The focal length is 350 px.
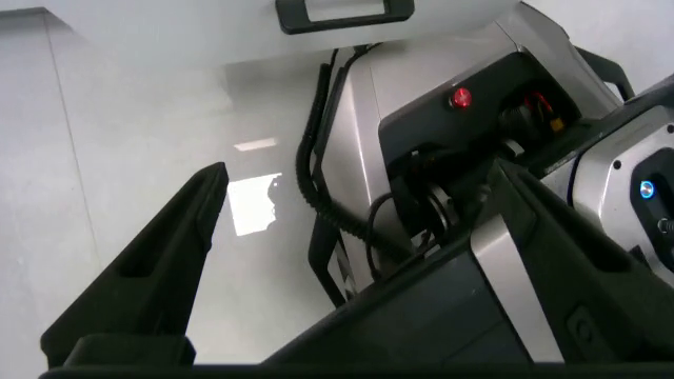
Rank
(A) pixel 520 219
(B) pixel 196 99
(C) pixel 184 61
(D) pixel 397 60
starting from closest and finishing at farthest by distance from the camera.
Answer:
(A) pixel 520 219
(C) pixel 184 61
(D) pixel 397 60
(B) pixel 196 99

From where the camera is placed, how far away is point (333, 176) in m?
0.483

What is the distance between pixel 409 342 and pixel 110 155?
2.010 ft

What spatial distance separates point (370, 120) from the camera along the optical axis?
1.510ft

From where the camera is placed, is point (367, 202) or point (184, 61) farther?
point (367, 202)

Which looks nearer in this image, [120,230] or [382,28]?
[382,28]

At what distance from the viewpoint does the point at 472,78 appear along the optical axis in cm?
48.1

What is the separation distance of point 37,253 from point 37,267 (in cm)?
2.7

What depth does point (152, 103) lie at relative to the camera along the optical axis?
2.008 feet

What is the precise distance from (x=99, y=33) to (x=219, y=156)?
1.437 feet

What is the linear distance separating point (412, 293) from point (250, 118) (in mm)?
505

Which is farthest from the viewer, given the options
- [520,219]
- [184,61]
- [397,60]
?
[397,60]

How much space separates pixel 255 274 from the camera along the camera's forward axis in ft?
2.246

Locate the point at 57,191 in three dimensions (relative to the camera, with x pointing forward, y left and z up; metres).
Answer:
(0.605, 0.493, 0.005)

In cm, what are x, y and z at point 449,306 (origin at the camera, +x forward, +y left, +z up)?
(24.6, -8.2, -8.1)

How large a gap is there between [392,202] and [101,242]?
1.789 feet

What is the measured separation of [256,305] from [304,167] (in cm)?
33.7

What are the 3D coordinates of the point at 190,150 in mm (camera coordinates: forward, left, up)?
(636, 270, 81)

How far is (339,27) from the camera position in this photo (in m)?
0.256

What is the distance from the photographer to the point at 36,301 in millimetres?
624

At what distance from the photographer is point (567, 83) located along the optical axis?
505 mm

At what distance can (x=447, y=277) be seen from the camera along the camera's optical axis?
24.3cm

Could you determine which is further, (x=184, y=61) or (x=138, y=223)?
(x=138, y=223)
